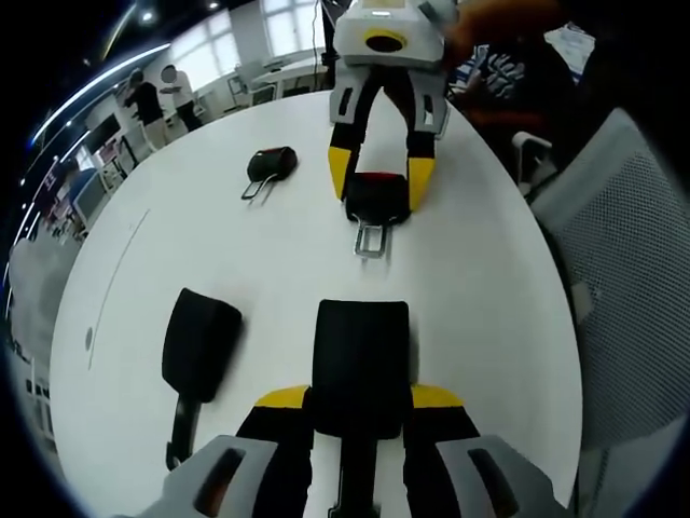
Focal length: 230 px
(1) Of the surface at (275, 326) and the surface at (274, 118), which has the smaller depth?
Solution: surface at (275, 326)
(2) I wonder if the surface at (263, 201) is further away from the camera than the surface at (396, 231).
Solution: Yes
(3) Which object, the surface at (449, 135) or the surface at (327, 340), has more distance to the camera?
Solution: surface at (449, 135)
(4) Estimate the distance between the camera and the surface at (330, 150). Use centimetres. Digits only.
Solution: 17.0
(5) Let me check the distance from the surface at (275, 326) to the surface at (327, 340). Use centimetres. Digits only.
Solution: 5.4
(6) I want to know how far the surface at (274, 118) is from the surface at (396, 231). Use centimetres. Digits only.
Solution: 36.9
